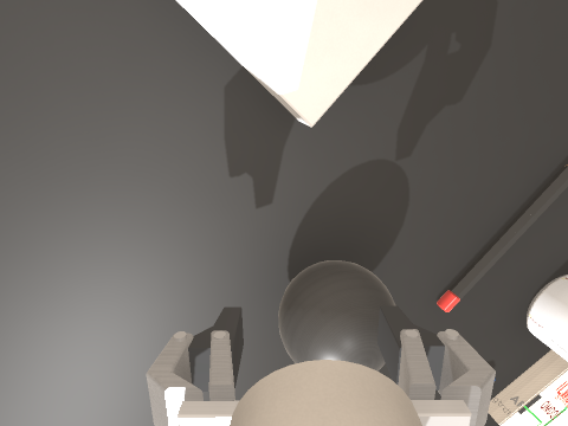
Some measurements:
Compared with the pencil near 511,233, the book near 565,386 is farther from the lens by 3.3 in.
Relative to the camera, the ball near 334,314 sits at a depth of 6.2 in.
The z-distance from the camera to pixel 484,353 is 11.7 in.
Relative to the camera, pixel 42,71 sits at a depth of 5.3 in.
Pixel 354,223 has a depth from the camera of 8.1 in.
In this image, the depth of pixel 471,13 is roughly 6.8 in.
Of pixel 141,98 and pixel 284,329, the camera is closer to pixel 141,98.
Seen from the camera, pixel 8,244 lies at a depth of 6.2 in.
